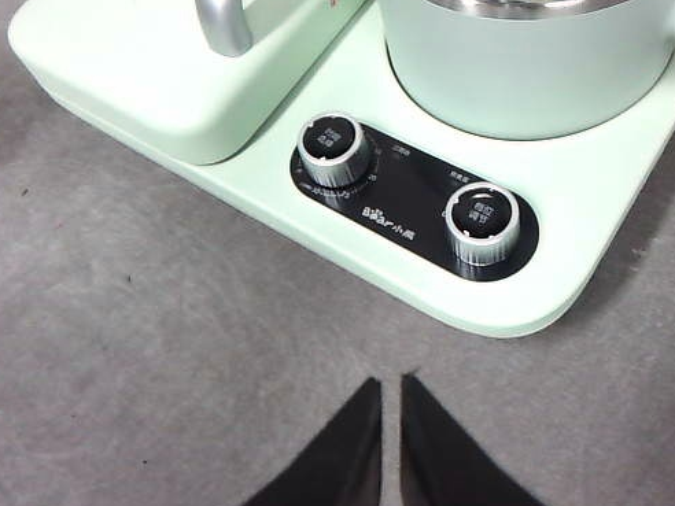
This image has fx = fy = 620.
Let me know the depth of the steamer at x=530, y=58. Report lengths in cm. It's roughly 25.3 centimeters from the lens.
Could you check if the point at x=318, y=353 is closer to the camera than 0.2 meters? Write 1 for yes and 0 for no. 0
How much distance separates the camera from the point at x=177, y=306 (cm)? Its depth is about 37.0 centimeters.
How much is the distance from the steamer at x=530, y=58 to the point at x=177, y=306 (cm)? It comes to 23.7 centimeters.
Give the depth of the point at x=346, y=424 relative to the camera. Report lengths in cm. Looks like 10.0 centimeters.
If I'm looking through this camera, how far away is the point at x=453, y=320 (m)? 0.276 meters, roughly.
